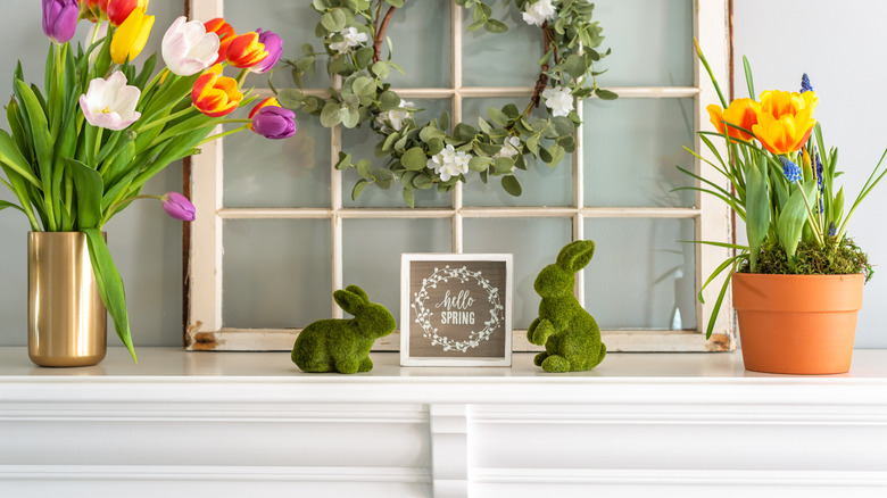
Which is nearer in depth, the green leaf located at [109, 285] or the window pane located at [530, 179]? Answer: the green leaf
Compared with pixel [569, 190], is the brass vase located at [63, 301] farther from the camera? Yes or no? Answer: no
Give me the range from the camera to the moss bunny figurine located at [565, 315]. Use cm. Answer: about 112.2 cm
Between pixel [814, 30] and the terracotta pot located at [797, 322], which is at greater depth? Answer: pixel [814, 30]
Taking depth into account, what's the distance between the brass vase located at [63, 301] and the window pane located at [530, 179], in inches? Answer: about 24.7 in
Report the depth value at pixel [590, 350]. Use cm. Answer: about 112.1 cm
